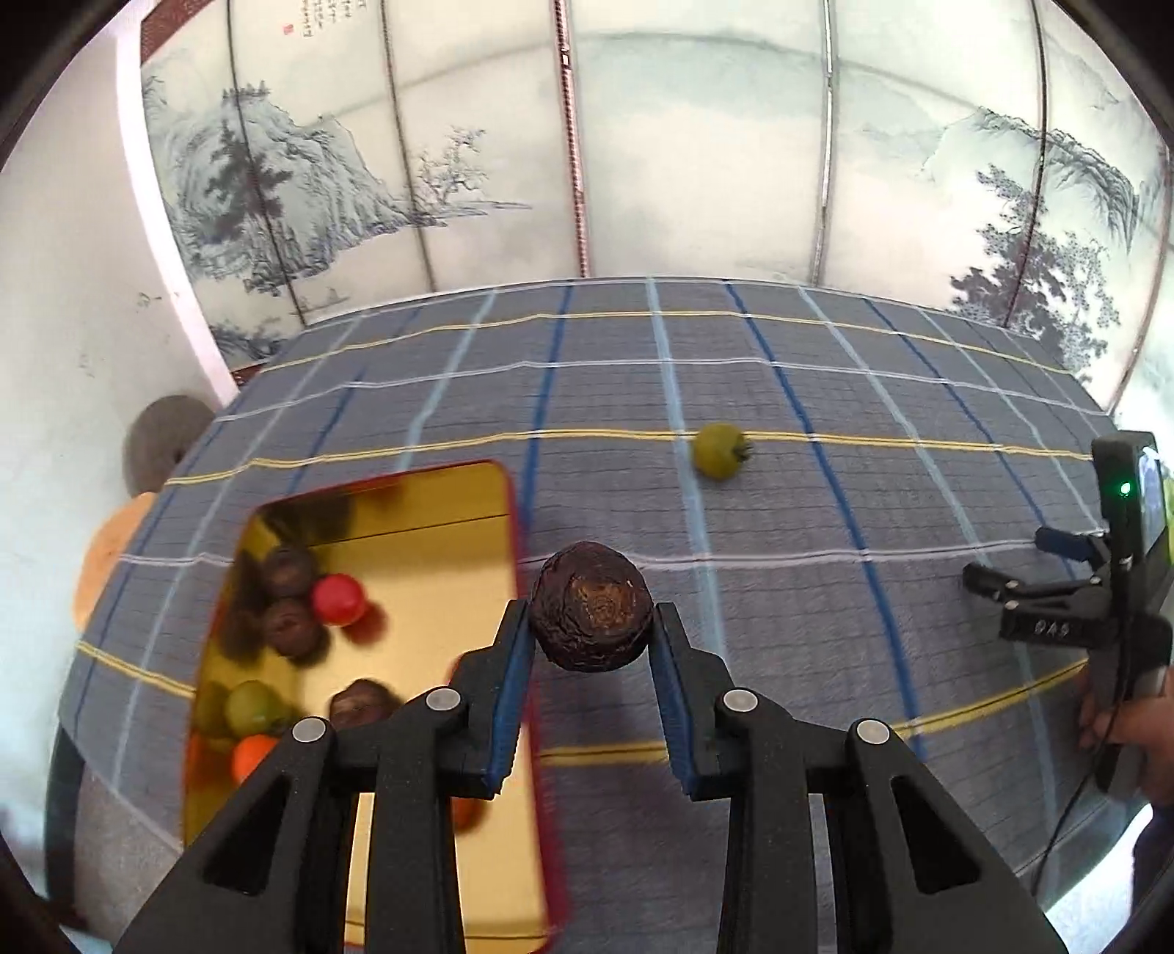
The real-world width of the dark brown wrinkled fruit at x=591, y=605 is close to 1.3 inches.
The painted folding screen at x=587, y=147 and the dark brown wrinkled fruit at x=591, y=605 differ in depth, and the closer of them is the dark brown wrinkled fruit.
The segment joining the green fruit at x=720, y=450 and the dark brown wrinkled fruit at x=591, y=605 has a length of 7.4 inches.
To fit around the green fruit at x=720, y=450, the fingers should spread 1.4 inches.
